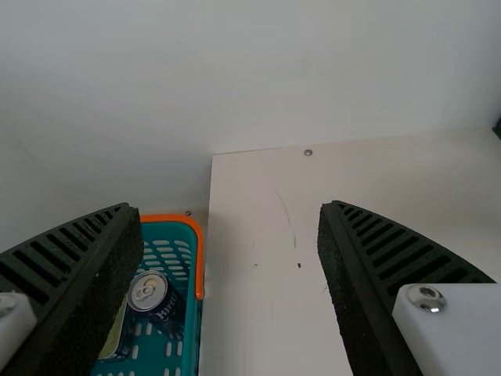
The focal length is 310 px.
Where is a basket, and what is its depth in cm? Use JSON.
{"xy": [173, 238], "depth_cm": 44.7}
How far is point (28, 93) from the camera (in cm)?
45.0
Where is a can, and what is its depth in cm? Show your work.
Position in the image: (153, 298)
Edge pixels: (148, 320), (174, 288)
Size in pixels = sqrt((174 - 148)^2 + (320 - 288)^2) = 41 px
Physical size ≈ 5.1 cm
Depth = focal length * physical size / size in pixels = 310 * 5.1 / 41 = 38.6 cm
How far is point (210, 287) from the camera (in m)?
0.402
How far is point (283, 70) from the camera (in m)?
0.433
